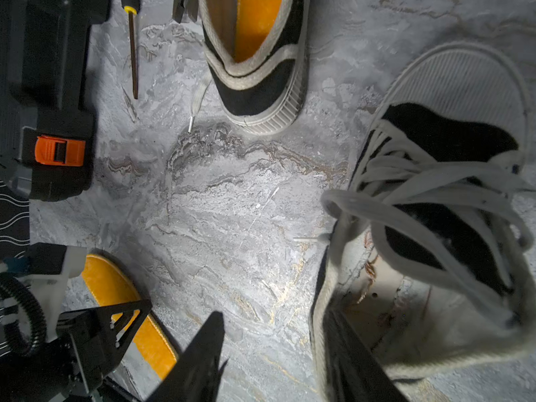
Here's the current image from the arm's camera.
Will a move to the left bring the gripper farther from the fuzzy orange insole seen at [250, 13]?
no
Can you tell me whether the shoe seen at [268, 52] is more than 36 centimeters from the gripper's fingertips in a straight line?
no
